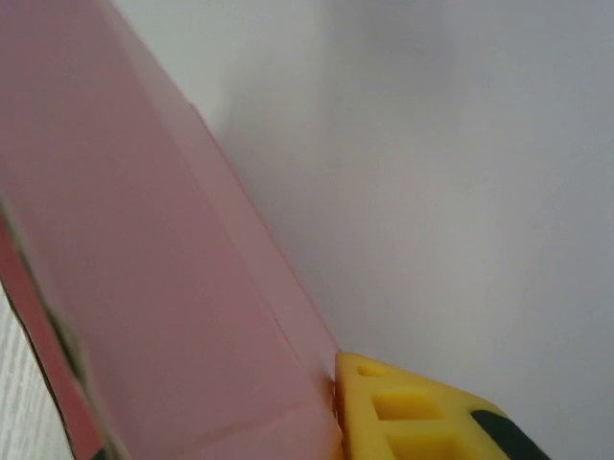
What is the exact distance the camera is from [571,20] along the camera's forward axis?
12.58 inches

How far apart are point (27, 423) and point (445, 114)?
11.60 inches

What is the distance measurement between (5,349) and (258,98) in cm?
19.4

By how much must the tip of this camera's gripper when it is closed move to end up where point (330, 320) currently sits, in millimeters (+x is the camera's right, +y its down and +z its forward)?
(11, 13, 108)

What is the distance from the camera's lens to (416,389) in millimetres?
72

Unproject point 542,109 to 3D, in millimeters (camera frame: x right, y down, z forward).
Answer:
(175, -90, 278)

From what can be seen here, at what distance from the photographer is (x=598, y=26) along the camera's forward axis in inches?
12.66

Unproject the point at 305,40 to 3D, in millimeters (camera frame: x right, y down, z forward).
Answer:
(-2, -137, 269)

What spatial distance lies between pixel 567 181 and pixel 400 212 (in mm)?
128

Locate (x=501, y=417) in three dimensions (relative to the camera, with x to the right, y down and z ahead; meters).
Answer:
(0.032, 0.031, 0.062)

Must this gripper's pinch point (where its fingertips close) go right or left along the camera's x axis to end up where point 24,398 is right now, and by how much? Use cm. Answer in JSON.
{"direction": "left", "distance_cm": 13.0}

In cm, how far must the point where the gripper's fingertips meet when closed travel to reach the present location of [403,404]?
2.7

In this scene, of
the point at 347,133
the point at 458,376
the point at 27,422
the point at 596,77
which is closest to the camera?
the point at 27,422

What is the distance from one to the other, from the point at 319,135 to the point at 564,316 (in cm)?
18.5

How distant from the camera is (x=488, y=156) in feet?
0.84

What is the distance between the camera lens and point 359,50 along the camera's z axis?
10.75 inches

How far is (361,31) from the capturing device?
0.28 metres

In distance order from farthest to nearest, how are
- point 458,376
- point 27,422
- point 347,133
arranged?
point 347,133 → point 458,376 → point 27,422

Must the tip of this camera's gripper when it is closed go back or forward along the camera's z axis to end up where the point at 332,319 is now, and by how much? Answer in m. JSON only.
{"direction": "forward", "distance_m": 0.108}

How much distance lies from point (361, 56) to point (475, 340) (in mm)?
206

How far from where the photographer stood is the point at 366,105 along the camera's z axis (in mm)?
256

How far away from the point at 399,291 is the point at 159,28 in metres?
0.24

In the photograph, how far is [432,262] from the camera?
8.72 inches

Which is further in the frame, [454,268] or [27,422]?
[454,268]

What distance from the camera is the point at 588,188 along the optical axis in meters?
0.26

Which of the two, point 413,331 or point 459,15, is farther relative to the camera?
point 459,15

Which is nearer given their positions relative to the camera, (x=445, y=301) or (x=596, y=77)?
(x=445, y=301)
